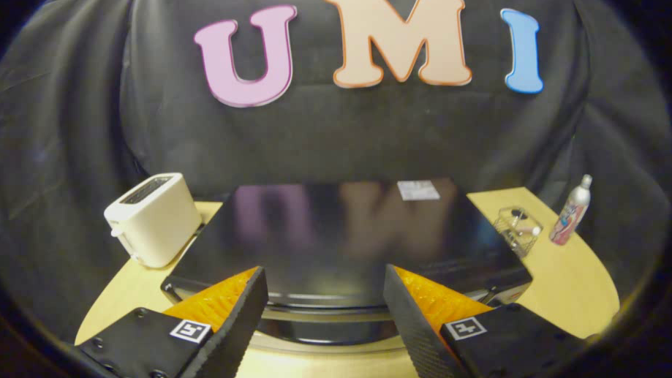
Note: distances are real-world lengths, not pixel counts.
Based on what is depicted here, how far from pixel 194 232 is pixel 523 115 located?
98.9 centimetres

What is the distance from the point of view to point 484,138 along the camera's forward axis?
22.74 inches

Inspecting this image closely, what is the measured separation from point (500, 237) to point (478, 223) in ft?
0.113

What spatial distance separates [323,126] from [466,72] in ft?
1.370

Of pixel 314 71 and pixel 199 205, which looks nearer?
pixel 314 71

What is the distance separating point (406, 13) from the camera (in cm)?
41.1

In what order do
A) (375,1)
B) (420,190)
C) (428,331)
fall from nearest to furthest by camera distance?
(428,331), (420,190), (375,1)

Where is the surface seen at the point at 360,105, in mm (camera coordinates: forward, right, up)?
(561, 63, 237)

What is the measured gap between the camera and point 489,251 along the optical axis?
186 mm

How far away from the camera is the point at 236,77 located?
0.531m

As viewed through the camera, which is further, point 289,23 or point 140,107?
point 140,107

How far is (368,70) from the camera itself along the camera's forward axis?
1.667 ft

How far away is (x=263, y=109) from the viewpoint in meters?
0.577

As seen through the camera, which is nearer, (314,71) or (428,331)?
(428,331)

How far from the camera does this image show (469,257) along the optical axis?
18.4 cm

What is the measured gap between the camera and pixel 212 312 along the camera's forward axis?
82 mm

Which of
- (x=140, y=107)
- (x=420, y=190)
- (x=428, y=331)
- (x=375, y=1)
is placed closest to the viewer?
(x=428, y=331)

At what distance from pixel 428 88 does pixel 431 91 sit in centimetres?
1.0

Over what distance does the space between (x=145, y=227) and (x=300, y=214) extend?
338 millimetres

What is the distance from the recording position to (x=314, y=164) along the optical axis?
65.3cm

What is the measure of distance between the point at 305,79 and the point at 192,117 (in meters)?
0.363

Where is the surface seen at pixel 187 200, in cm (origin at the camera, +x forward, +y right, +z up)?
(49.1, -35.1, -3.6)

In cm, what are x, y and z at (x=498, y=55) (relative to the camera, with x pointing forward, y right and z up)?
(43.9, 45.0, 40.7)
